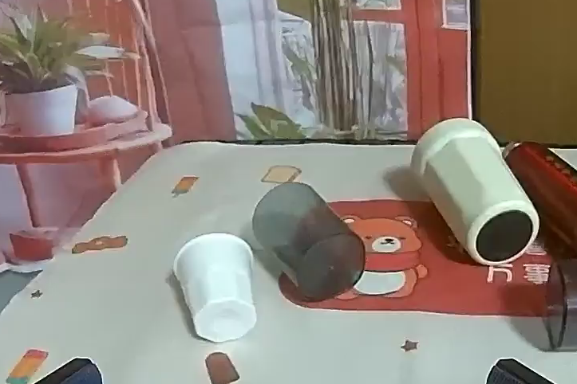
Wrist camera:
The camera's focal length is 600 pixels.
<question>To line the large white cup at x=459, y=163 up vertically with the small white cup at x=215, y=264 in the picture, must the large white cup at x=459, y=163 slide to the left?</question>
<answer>Yes</answer>
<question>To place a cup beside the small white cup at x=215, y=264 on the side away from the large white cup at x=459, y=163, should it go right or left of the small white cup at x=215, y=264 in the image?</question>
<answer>Left</answer>
